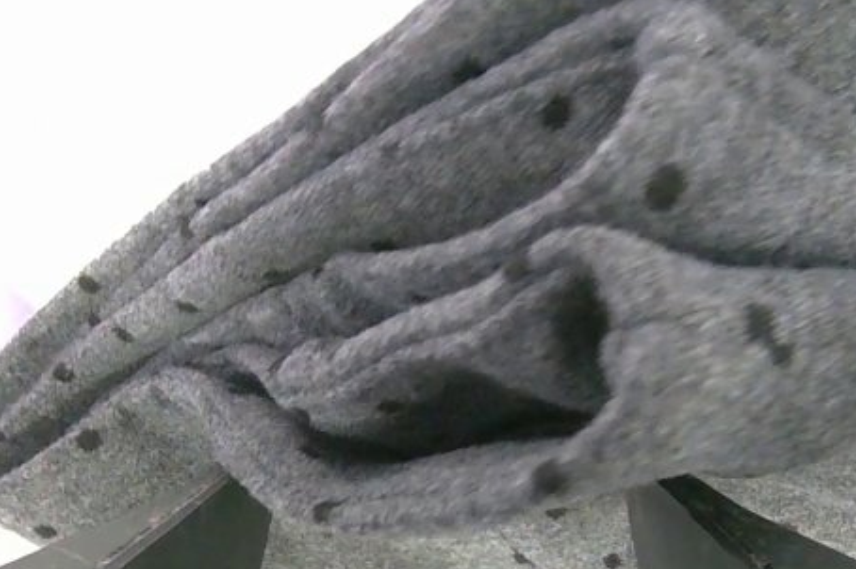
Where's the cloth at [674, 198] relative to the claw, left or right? Right.
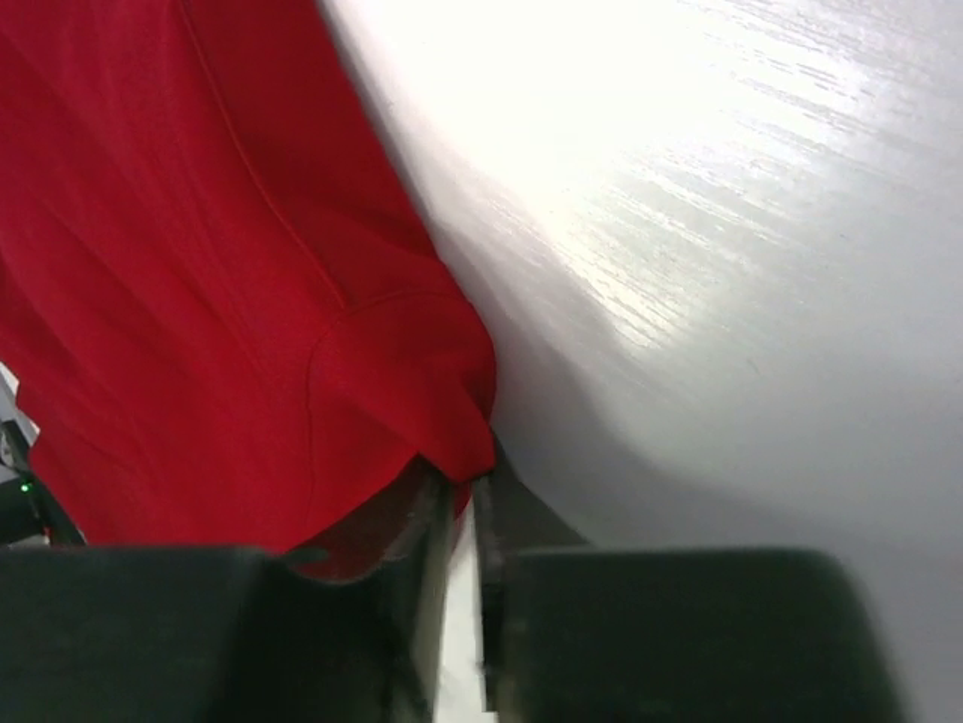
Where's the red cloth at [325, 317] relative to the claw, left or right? Left.
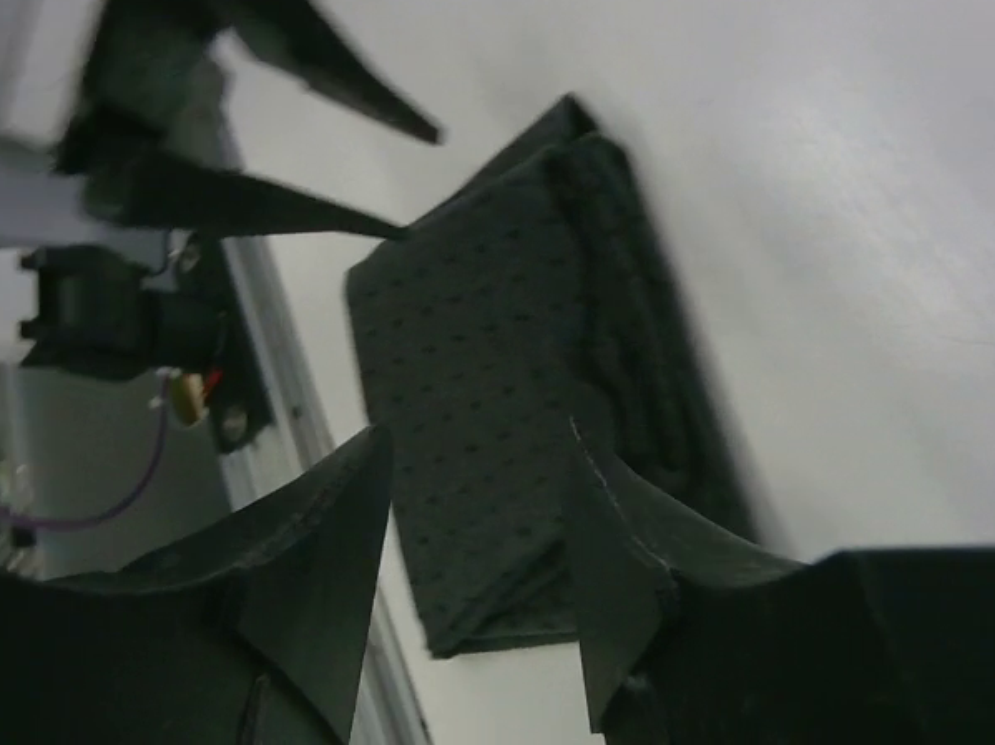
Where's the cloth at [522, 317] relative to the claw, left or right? Right.
